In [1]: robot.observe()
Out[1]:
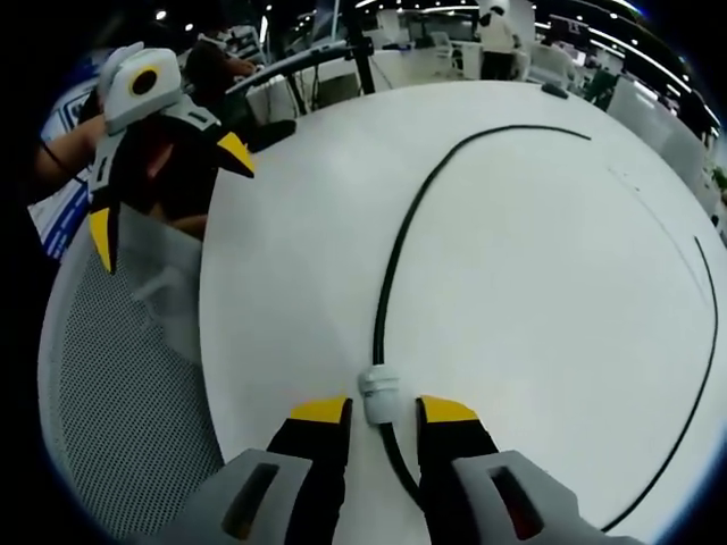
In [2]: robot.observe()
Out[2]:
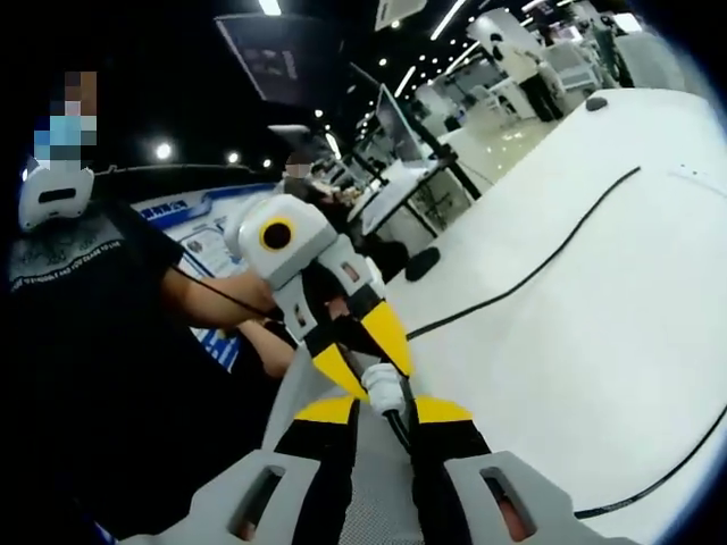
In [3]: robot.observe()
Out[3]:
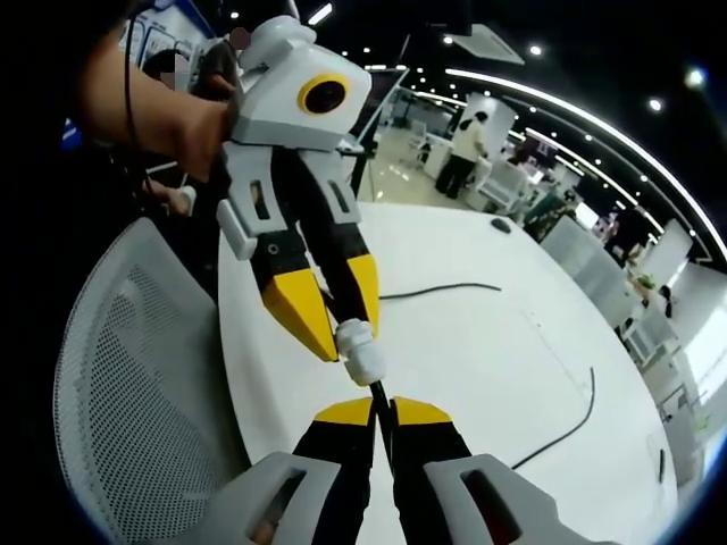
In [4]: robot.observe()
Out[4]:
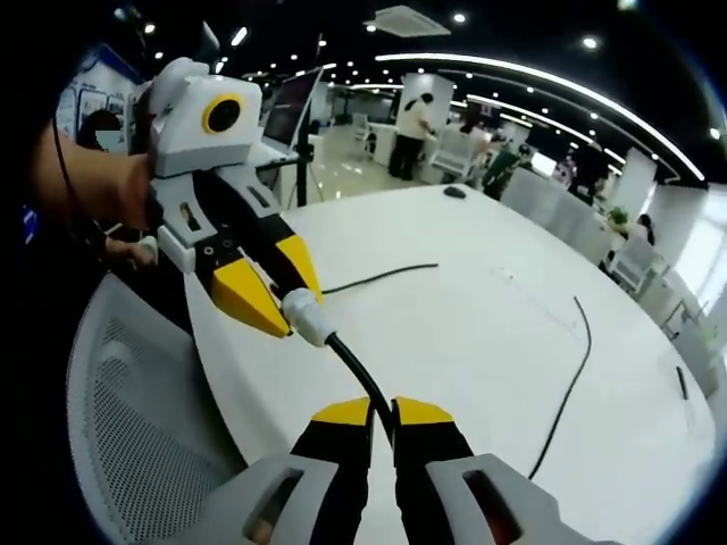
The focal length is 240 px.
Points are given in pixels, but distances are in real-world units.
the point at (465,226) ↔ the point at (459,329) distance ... 17 in
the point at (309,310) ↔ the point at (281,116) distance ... 28 in
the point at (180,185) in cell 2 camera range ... 72 in
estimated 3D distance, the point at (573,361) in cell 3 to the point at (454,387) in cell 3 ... 15 in
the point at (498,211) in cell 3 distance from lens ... 109 in
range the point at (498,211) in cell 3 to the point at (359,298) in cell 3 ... 128 in
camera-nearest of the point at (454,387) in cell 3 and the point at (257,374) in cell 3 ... the point at (257,374) in cell 3
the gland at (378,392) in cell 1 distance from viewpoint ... 5 in
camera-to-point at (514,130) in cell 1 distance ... 11 in
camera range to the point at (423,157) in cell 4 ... 129 in
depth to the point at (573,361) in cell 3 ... 16 in
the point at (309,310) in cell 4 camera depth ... 4 in
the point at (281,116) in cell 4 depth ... 21 in
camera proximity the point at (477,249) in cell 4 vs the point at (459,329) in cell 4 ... the point at (459,329) in cell 4
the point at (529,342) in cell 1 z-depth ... 5 in
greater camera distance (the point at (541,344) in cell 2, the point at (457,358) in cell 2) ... the point at (457,358) in cell 2
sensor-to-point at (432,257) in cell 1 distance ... 7 in
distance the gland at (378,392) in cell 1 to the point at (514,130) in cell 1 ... 16 in
